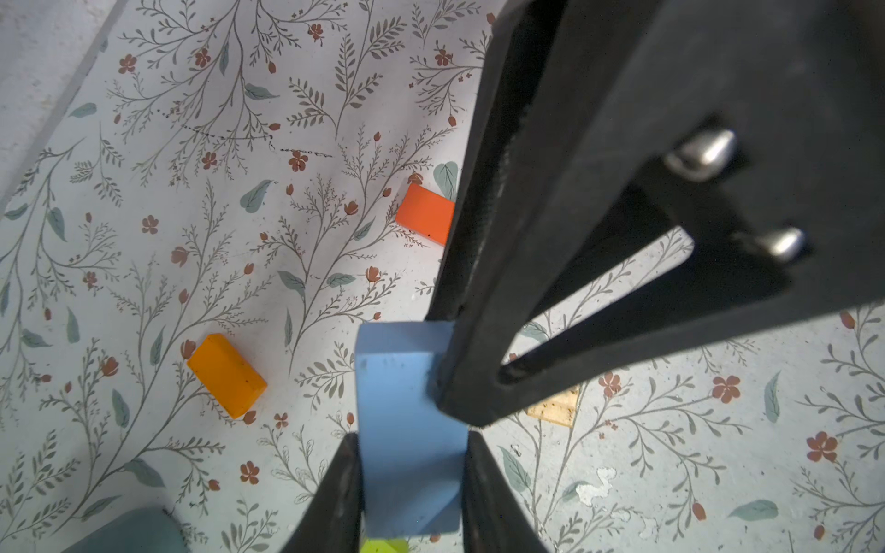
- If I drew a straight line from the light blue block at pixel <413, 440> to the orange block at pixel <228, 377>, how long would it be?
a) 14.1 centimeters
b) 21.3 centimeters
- b) 21.3 centimeters
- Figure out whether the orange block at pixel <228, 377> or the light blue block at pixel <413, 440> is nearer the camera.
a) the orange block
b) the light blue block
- b) the light blue block
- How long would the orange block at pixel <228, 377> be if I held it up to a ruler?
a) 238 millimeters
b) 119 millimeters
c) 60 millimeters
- c) 60 millimeters
